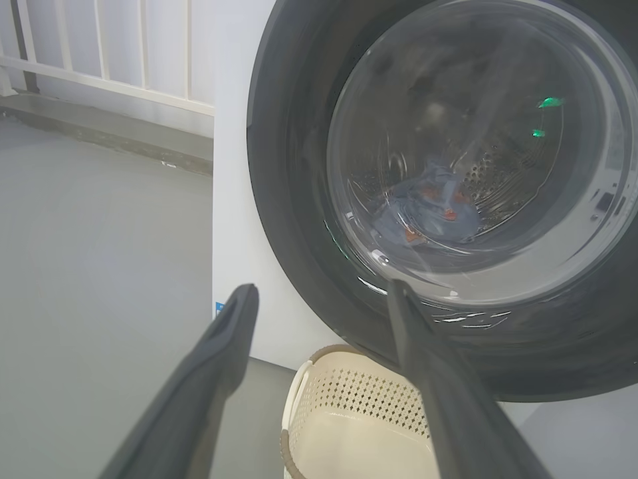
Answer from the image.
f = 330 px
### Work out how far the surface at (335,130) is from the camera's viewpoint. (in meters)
0.402m or so.

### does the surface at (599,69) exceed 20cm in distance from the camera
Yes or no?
yes

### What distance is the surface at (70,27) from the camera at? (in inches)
It's about 44.5in away.

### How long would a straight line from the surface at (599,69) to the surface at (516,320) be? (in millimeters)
About 304mm apart.

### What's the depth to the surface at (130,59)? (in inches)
The camera is 45.2in from the surface at (130,59).

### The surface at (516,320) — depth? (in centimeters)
Close to 41.5cm.

